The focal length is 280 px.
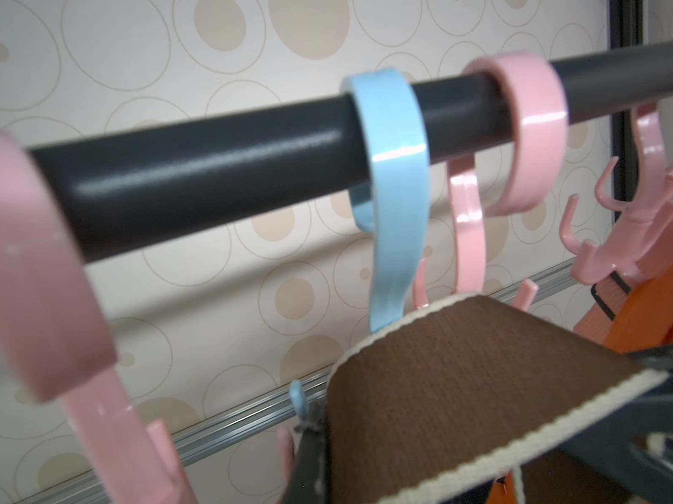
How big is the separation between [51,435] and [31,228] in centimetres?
47.6

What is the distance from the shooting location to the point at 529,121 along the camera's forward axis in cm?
5.8

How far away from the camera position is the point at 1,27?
0.274 meters

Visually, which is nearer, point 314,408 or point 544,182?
point 544,182

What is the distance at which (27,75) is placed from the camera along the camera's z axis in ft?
0.934

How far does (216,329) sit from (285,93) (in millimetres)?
305

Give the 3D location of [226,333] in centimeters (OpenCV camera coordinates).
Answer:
(-15.1, 10.4, 38.2)

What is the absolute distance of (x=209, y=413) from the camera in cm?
39.3

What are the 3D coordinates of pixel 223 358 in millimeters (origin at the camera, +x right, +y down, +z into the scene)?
(-157, 138, 386)

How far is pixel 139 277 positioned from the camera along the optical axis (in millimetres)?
340

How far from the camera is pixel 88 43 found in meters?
0.295

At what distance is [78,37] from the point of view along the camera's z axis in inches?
11.51

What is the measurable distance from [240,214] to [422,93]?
46 mm

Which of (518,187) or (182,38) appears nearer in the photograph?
(518,187)

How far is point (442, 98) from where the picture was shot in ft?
0.205

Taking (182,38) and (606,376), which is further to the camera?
(182,38)
